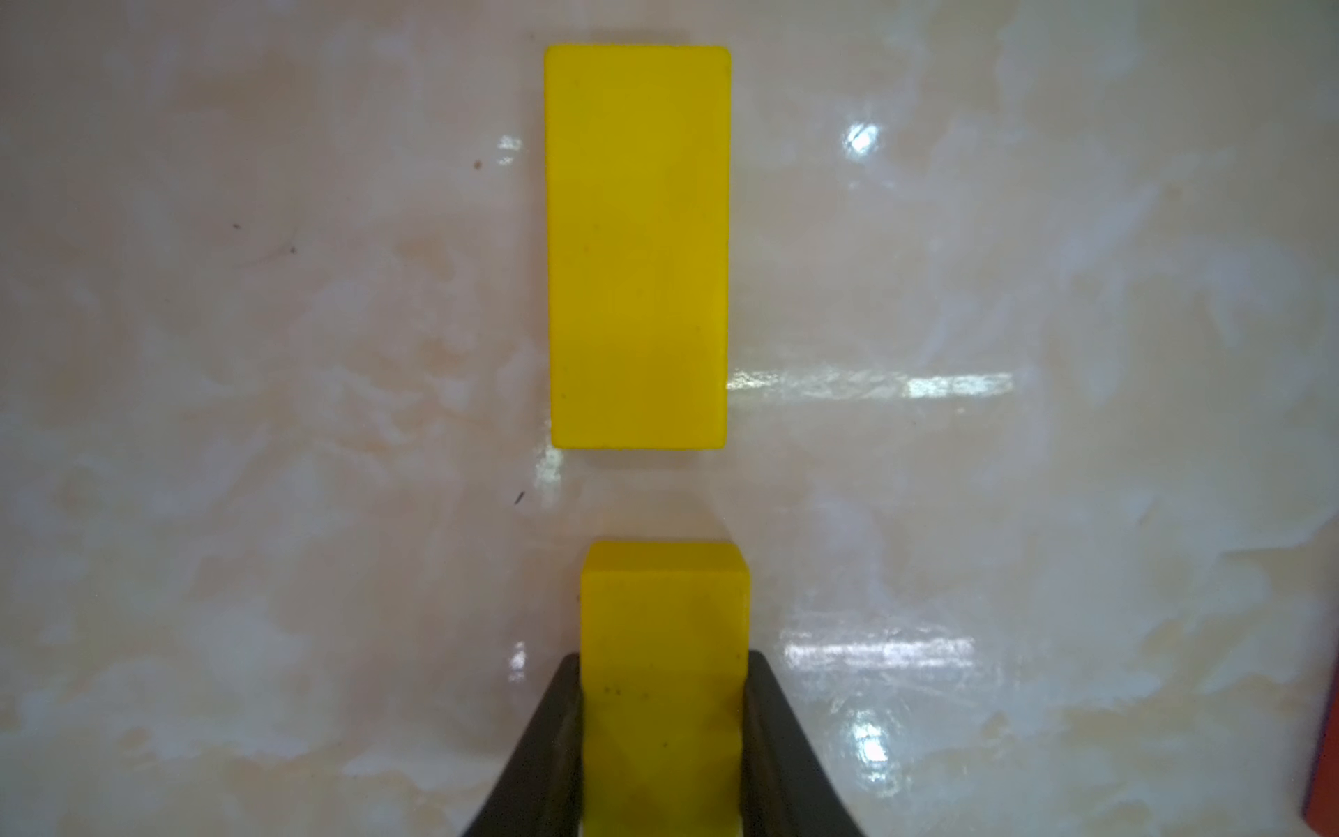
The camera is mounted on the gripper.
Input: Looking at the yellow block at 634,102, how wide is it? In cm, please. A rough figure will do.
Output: 3 centimeters
